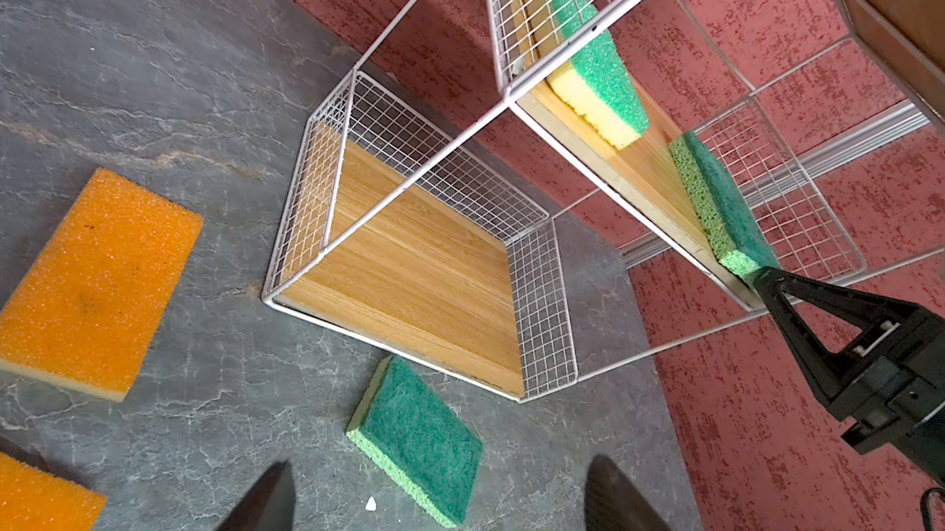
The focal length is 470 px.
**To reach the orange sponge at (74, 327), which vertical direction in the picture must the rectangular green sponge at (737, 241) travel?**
Down

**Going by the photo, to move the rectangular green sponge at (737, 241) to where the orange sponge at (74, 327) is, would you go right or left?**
Left

